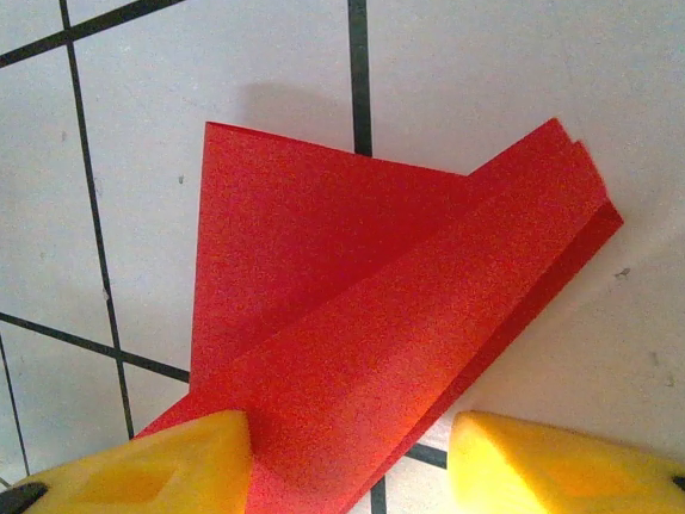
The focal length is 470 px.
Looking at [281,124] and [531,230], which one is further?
[281,124]

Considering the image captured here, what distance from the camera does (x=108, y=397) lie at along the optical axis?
0.551 ft

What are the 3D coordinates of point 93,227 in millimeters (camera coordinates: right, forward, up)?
(-80, 150, 10)

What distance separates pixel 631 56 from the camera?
0.211ft

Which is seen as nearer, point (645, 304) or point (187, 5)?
point (645, 304)

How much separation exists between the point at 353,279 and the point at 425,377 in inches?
0.89

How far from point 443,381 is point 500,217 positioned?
0.093ft

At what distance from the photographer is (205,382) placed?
0.105m

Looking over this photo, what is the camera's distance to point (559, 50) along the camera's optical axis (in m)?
0.069

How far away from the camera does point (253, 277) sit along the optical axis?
107 millimetres

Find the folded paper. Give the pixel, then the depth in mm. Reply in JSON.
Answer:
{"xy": [380, 314], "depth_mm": 81}

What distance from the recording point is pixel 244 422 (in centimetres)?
8.9

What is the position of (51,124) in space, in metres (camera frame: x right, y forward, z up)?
(-0.095, 0.152, 0.043)

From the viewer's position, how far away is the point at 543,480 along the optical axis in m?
0.063

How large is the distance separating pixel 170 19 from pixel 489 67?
80 millimetres

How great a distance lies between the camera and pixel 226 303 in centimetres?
11.4

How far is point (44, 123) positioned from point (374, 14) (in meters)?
0.126
